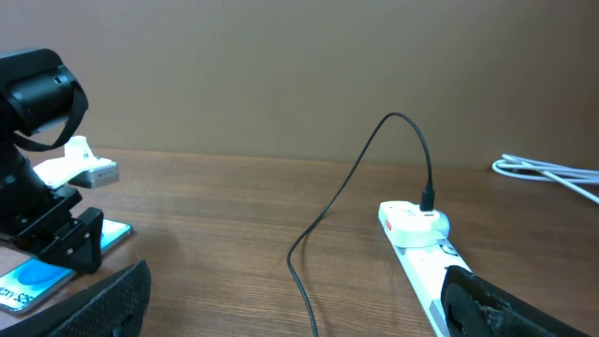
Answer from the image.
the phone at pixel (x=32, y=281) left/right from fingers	left 0.287 metres
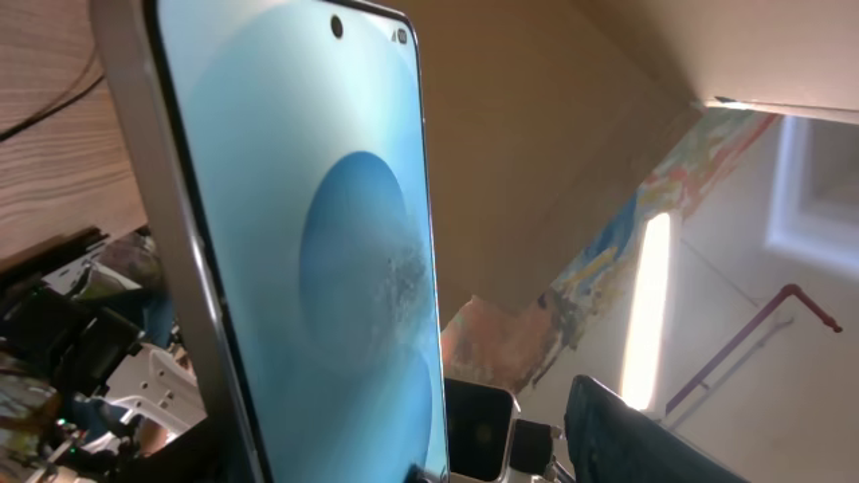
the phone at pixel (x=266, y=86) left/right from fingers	left 0.023 metres
